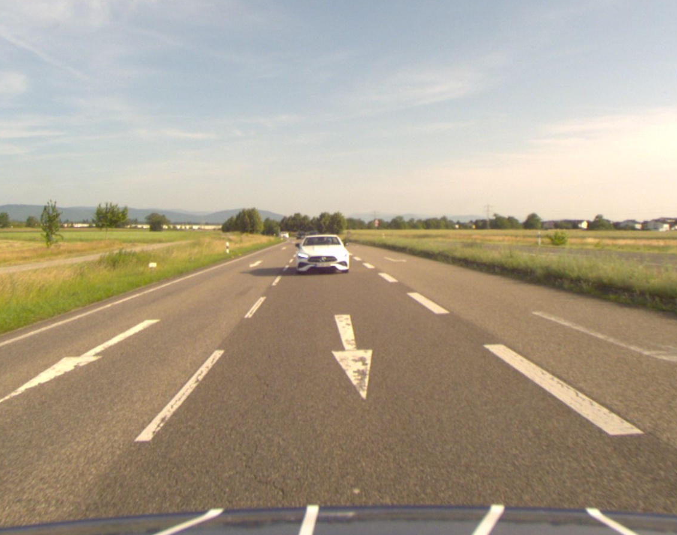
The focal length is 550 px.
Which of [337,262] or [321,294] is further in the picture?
[337,262]

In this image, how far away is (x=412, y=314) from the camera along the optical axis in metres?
10.6

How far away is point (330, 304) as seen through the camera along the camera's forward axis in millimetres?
12115

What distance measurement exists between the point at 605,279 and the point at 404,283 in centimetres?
549

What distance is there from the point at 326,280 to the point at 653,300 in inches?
383

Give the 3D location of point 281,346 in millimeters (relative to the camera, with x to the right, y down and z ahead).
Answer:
(-852, 1144, 8008)

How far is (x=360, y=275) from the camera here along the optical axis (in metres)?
19.0

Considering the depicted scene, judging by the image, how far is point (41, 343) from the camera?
8836 mm

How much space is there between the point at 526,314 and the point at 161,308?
25.8 feet

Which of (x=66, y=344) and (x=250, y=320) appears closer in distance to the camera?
(x=66, y=344)

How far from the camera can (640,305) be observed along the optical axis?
10.1m

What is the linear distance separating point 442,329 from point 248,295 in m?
6.83

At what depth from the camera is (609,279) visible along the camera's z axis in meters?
12.1

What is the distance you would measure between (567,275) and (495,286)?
1797 mm

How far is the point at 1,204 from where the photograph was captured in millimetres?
34805

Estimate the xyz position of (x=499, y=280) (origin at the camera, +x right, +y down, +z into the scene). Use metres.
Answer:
(4.58, 0.36, 15.97)

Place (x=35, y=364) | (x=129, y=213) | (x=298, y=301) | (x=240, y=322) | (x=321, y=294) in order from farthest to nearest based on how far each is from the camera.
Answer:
(x=129, y=213), (x=321, y=294), (x=298, y=301), (x=240, y=322), (x=35, y=364)

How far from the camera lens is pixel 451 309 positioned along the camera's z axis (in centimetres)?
1112

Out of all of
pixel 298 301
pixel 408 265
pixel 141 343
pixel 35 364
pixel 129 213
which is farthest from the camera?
pixel 129 213

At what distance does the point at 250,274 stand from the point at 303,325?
38.1 feet

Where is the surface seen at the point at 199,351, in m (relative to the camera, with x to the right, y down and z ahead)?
(-2.02, 1.20, 7.82)

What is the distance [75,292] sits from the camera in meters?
16.4
